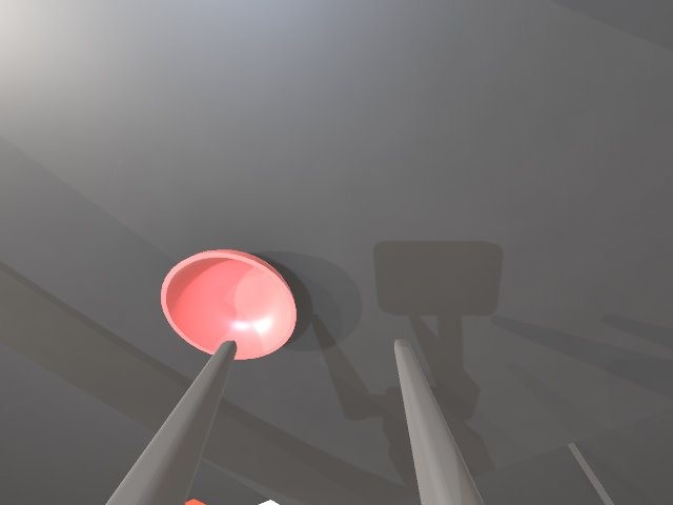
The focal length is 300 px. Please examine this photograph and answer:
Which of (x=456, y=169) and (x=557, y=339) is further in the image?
(x=557, y=339)

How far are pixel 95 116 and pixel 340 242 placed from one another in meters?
0.15

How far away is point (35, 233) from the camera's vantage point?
0.618ft

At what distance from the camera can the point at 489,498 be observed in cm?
197.1

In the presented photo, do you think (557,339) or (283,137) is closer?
(283,137)

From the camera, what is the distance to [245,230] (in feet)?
0.61

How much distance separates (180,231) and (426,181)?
0.15 meters

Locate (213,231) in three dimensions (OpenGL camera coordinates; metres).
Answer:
(-0.076, 0.013, -0.186)

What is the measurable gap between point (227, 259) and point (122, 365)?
0.481ft

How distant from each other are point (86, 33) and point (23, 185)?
97 mm

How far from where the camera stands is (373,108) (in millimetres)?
153

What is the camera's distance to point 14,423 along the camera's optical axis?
5.473ft

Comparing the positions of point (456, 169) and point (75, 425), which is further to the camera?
point (75, 425)

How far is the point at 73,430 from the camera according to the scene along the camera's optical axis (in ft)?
5.55

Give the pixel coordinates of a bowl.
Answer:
(229, 303)

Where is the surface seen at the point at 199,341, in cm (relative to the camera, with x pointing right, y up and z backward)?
(-9.0, -5.8, -19.8)

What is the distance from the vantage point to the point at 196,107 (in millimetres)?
154

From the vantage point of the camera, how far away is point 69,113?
0.511ft
